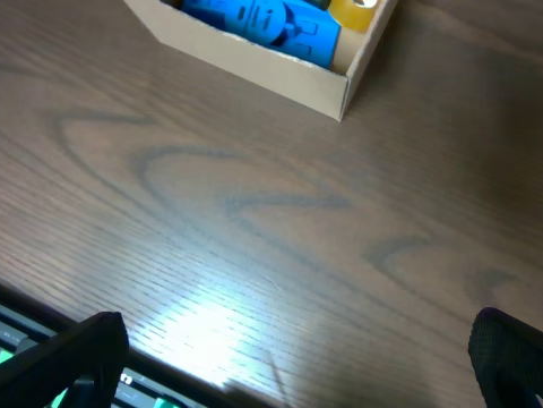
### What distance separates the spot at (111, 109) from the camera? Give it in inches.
About 14.2 inches.

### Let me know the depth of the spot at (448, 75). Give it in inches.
About 12.8 inches.

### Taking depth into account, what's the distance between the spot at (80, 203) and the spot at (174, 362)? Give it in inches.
About 6.8 inches.

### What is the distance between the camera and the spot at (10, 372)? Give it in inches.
About 2.6 inches.

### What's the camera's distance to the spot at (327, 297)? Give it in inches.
About 12.9 inches.

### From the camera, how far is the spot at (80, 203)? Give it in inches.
About 14.2 inches.

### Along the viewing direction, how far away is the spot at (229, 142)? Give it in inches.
About 13.6 inches.

